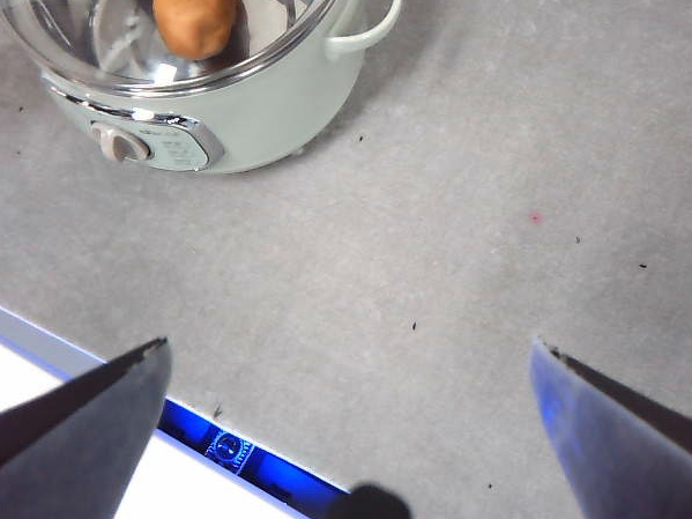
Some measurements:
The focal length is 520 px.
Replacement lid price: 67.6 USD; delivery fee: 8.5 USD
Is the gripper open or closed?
Open
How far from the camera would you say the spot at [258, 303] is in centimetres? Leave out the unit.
42.0
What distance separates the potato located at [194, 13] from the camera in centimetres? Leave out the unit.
36.1
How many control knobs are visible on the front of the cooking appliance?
One
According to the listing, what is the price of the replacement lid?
67.6 USD
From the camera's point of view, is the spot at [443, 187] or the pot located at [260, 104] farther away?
spot at [443, 187]
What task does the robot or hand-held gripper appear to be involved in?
Handling food with a cooking pot
